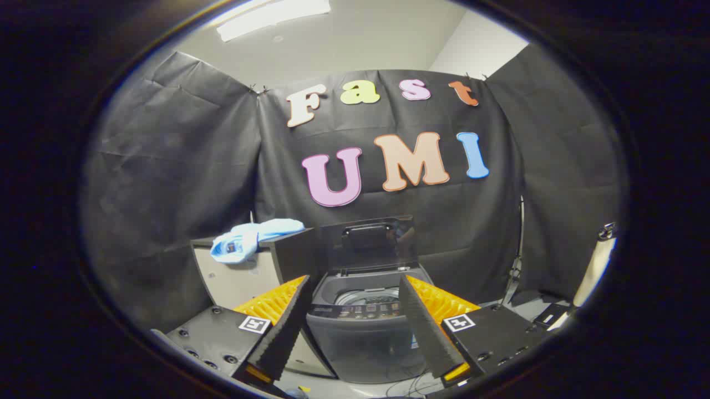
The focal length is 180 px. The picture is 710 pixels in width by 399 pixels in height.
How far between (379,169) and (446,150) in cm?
35.8

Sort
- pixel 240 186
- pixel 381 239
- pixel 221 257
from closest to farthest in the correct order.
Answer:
pixel 221 257
pixel 381 239
pixel 240 186

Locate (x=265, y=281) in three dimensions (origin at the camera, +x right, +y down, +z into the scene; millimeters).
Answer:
(-238, 216, 381)

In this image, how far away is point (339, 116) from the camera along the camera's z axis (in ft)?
2.689

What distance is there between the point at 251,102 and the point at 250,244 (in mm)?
1020

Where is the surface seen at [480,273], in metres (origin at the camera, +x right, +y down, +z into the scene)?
(0.666, 0.419, 0.771)

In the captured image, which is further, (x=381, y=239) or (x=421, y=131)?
(x=421, y=131)

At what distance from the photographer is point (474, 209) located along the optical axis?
0.772 metres

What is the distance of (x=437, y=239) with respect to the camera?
2.604 ft

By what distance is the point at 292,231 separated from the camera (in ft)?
1.706

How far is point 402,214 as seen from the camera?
0.802 meters

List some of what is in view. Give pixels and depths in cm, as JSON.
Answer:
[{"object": "cabinet", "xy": [238, 277], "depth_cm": 39.3}]

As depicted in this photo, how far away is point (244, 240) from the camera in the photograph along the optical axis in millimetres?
378

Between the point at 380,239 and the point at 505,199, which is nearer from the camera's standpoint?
the point at 380,239

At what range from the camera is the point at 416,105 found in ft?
2.584

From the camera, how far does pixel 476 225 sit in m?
0.771

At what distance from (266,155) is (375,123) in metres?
0.594

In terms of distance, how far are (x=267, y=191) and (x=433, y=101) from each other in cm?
105.7
